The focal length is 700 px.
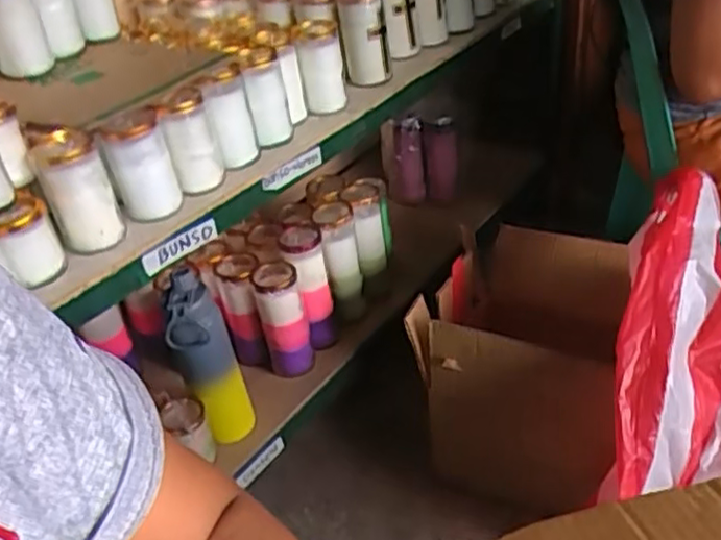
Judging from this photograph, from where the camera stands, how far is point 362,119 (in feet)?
3.496

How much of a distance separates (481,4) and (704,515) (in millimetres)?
1305

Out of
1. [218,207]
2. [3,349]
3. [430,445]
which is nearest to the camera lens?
[3,349]

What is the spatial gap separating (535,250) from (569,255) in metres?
0.058

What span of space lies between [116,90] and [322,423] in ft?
2.242

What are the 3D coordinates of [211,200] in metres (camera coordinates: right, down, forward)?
(-0.184, -0.086, 0.880)

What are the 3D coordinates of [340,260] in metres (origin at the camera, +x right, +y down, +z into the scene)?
(-0.034, -0.017, 1.233)

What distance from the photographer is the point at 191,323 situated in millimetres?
970

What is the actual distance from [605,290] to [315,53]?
2.018 ft

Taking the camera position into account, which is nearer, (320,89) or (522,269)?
(320,89)

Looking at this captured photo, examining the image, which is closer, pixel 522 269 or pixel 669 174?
pixel 669 174

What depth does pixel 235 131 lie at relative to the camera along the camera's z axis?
925 mm

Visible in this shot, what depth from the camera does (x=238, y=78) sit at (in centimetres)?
92.4

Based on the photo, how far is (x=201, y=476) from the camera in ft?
1.093

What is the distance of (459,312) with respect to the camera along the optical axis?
115.4 cm

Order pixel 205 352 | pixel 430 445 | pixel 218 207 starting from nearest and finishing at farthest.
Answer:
pixel 218 207 < pixel 205 352 < pixel 430 445

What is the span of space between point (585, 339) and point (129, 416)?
102.0cm

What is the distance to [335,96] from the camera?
1.051 metres

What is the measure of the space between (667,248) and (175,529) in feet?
2.381

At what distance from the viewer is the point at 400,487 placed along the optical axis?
1.219m

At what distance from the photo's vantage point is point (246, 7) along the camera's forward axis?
1246mm

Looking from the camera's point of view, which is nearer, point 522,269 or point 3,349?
point 3,349

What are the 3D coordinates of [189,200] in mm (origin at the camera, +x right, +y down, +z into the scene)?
(-209, -85, 871)
